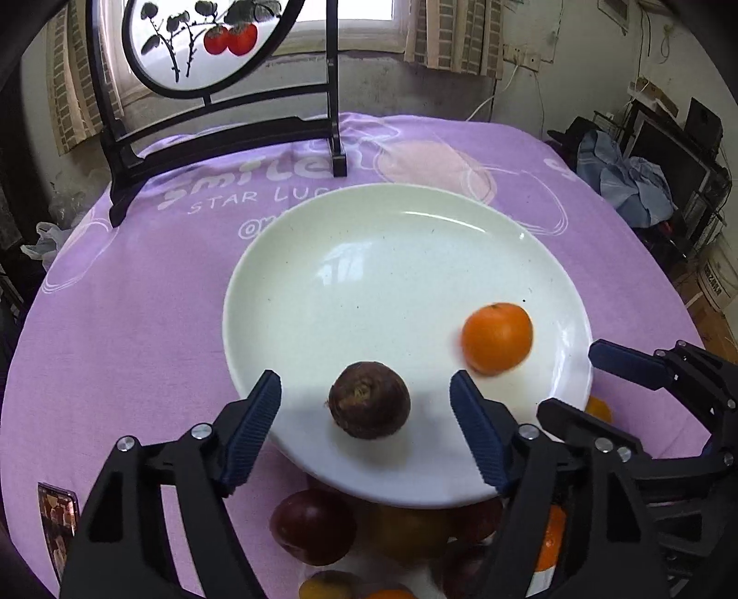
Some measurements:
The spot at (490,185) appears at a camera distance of 31cm.
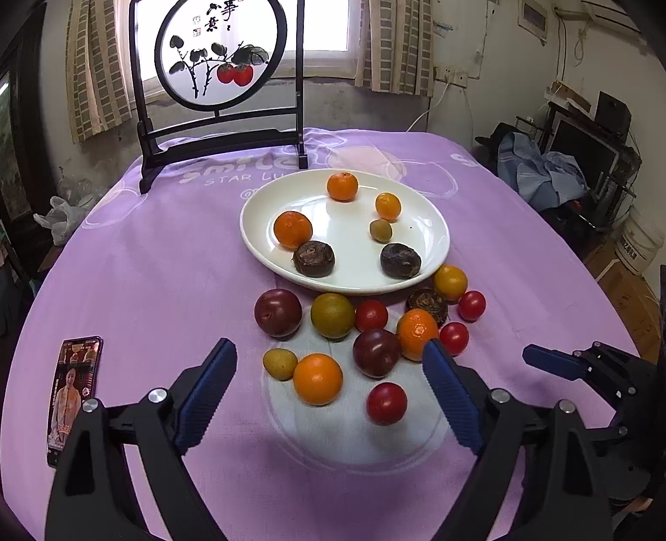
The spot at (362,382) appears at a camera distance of 20cm.
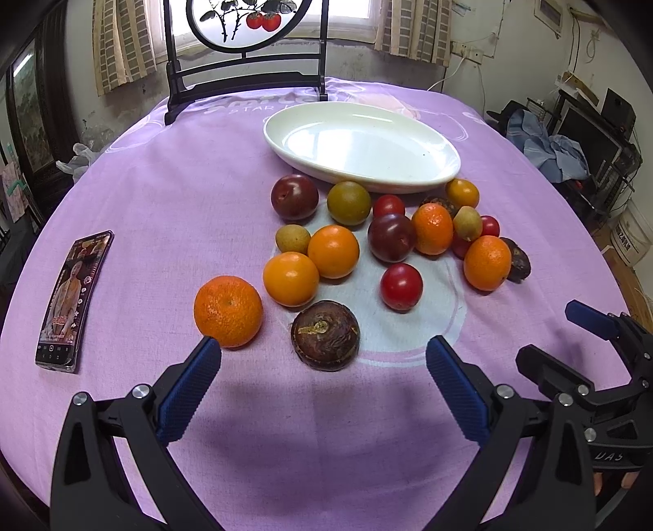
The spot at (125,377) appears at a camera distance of 13cm.
